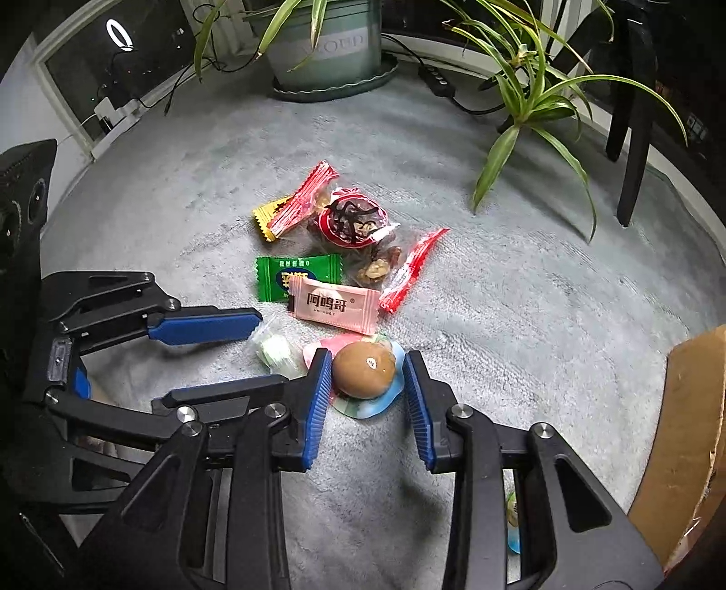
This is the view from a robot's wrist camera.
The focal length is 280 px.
Between point (247, 233) and point (488, 136), what's the distance, in centimetres?
20.4
In this picture, how far from the camera is point (186, 117), in centimetres?
30.1
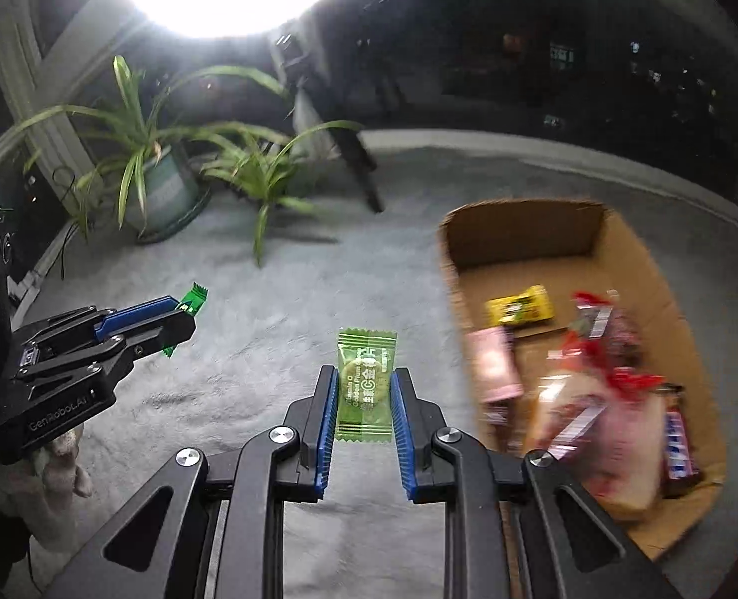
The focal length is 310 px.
Between point (412, 191) and point (585, 177), what's the distance, in centimetres?
25.5
In this picture, how far from the camera is point (585, 177), in centimetres?
32.5
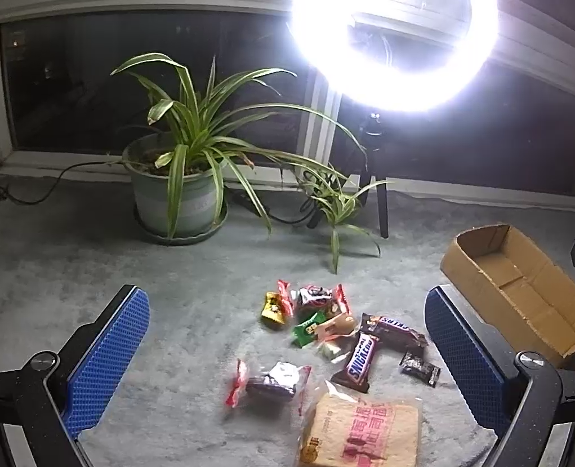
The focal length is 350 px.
Between point (91, 421) and point (125, 431), what's the distance, in centimetres?
26.1
In this picture, how far from the camera is point (44, 67), in centimetres?
49.4
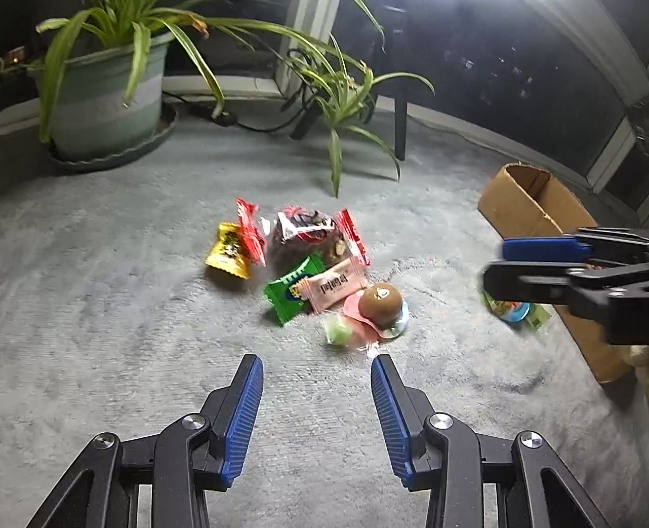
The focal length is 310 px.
Between point (147, 349) and point (444, 284), what's the distance, in centimetres?
21.6
In this picture, how far from the camera is point (552, 291), in centimetres?
10.5
